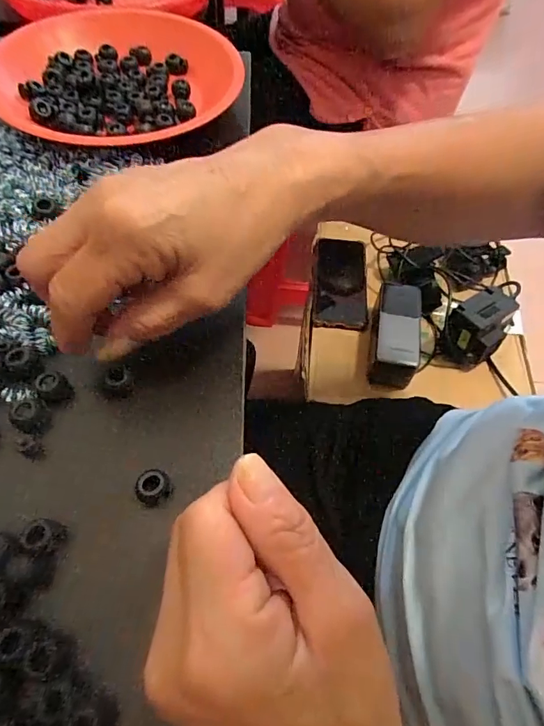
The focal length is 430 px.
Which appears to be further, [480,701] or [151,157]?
[151,157]

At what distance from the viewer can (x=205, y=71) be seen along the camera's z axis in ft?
1.333

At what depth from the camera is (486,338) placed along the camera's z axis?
52.2 centimetres

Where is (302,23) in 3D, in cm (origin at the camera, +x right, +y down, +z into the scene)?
(5.0, -52.8, 69.2)

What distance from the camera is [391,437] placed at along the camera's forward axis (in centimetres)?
43.4

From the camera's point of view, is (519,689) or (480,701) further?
(480,701)

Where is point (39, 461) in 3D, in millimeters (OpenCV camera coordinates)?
(-111, 48, 213)

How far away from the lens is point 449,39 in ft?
2.073

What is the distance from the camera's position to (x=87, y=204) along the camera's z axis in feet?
0.607

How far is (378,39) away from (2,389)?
666mm

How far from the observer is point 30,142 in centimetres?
32.5

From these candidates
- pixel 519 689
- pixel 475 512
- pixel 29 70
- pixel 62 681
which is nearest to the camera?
pixel 62 681

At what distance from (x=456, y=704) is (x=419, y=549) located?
0.085 meters

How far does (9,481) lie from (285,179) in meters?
0.187

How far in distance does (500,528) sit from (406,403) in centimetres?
20.8

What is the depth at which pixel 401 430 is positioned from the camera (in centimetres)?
43.6

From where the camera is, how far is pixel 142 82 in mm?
377

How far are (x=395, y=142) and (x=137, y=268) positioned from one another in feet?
0.489

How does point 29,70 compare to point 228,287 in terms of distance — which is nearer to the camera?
point 228,287

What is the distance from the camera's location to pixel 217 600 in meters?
0.120

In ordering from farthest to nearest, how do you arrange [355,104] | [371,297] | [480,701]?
[355,104] → [371,297] → [480,701]

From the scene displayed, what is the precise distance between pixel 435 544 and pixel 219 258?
232 mm

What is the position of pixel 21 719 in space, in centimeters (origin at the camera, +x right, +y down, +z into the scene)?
(-8.8, 12.7, 15.4)
